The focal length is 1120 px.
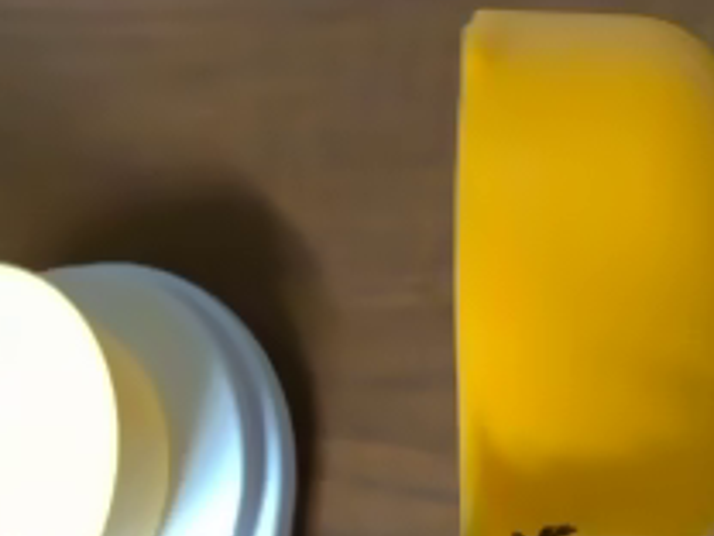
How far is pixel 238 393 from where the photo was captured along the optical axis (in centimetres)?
35.6

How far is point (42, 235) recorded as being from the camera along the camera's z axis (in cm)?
45.0

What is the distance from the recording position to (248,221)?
0.413 m

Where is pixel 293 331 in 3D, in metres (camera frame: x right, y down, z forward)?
(-0.021, 0.022, 0.394)

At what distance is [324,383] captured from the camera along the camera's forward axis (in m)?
0.384

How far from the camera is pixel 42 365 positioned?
1.222 feet

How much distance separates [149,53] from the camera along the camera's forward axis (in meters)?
0.454

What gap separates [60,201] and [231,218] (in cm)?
7.9

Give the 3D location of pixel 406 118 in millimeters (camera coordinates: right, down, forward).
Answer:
(19, -53, 399)

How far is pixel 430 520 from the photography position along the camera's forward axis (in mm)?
356

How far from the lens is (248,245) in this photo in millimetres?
411

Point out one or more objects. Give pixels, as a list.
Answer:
- scoop (605, 293)
